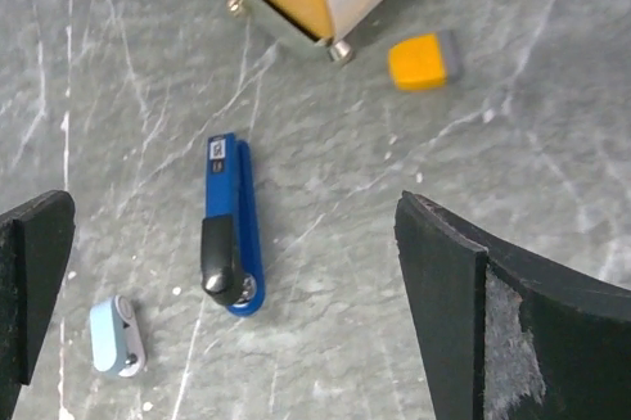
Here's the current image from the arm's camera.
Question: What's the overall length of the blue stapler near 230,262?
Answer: About 14.7 cm

